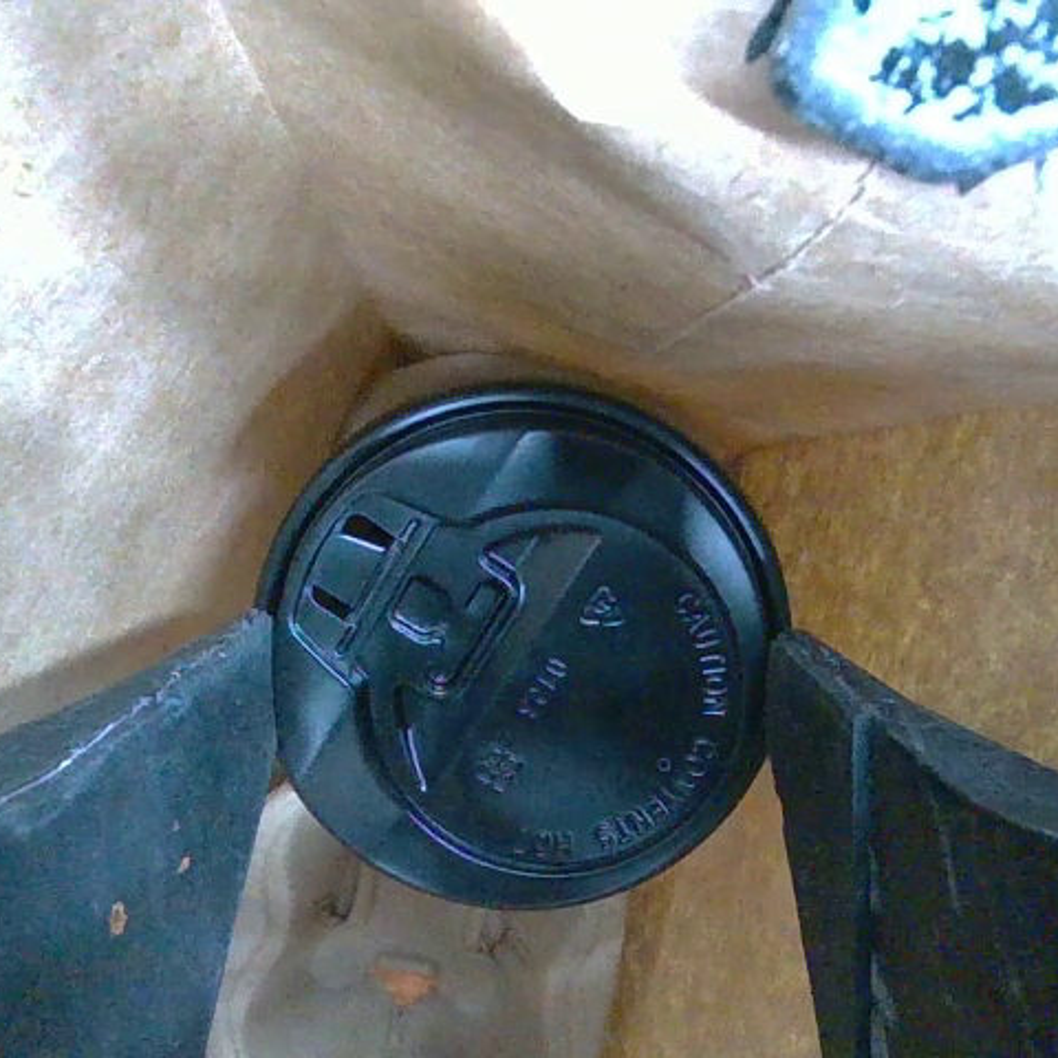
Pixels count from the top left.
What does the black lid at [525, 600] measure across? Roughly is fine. 74 millimeters.
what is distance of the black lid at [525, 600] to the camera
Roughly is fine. 136 millimeters.
